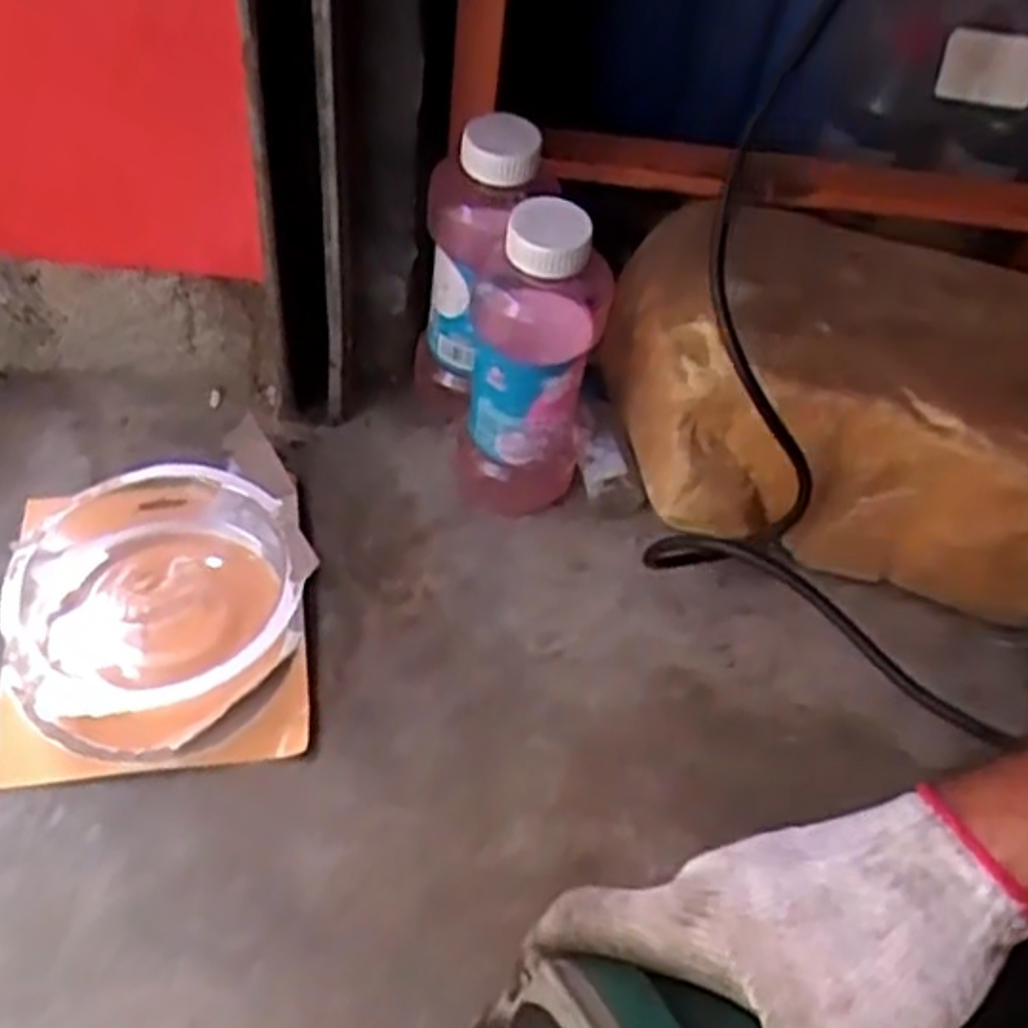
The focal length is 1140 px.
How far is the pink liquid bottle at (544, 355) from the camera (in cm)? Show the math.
Opposite edges: (562, 198), (495, 512)
Actual size ≈ 17.4 cm
Apparent size = √((562 - 495)² + (512 - 198)²) = 321 px
Distance = focal length × actual size / apparent size = 1140 × 17.4 / 321 = 61.8 cm
